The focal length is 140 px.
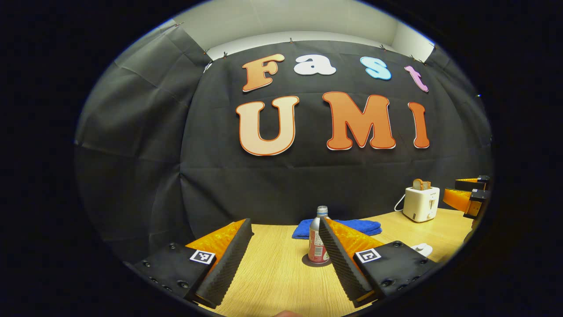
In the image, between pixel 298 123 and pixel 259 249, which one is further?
pixel 298 123

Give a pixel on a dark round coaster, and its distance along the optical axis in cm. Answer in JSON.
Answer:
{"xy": [308, 261], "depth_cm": 26.0}

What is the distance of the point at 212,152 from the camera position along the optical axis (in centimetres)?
57.2

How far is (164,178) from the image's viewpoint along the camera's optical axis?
0.47 meters

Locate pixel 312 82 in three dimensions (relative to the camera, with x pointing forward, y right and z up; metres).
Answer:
(0.517, 0.139, 0.392)

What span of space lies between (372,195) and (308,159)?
13.07 inches

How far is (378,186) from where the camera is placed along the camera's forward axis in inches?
18.93

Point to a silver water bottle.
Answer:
(316, 240)

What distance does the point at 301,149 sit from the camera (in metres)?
0.51

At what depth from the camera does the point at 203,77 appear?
606 millimetres

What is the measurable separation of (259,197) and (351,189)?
368mm

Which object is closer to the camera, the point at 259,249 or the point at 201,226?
the point at 259,249

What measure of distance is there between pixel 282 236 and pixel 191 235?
1.758 feet

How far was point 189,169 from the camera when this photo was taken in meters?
0.56

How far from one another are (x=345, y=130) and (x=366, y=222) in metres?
0.40

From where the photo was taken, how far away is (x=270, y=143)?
53.4 cm

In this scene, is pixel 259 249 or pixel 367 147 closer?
pixel 259 249

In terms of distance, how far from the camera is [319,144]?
0.51 m

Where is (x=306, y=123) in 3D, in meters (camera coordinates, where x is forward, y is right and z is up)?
(0.514, 0.096, 0.164)
